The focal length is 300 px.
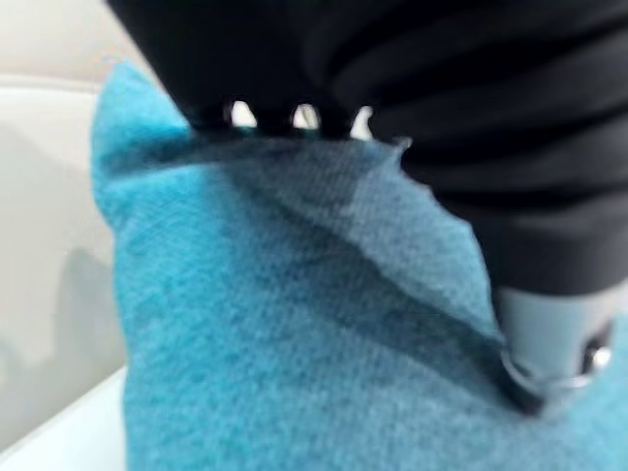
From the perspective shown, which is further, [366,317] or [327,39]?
[366,317]

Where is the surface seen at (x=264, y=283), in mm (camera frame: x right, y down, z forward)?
(-17, 11, 88)

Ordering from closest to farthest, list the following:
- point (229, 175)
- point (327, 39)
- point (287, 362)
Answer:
point (327, 39)
point (287, 362)
point (229, 175)

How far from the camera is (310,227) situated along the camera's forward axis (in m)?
0.10

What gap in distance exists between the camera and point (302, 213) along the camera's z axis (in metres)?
0.10

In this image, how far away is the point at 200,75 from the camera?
81 mm

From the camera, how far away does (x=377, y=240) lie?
0.328 feet

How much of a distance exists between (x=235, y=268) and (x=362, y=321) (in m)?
0.04

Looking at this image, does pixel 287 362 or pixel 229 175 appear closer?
pixel 287 362

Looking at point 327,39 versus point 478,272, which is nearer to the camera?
point 327,39

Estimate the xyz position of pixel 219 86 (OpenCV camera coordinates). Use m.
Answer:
(-0.029, -0.045, 0.085)

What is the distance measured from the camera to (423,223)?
0.342 ft

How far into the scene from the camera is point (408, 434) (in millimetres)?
73

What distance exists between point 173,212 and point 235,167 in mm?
26

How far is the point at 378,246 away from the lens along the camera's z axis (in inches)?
3.90

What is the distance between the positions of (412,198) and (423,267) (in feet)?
0.09

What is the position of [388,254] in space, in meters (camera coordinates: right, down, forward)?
(0.022, 0.003, 0.098)

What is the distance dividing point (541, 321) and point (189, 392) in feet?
0.28

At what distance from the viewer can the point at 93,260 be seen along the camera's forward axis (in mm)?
188

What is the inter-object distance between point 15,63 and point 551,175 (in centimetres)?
28.3

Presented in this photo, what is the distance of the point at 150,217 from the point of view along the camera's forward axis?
100 mm

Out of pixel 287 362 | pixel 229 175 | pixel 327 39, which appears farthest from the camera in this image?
pixel 229 175

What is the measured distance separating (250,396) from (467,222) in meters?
0.06
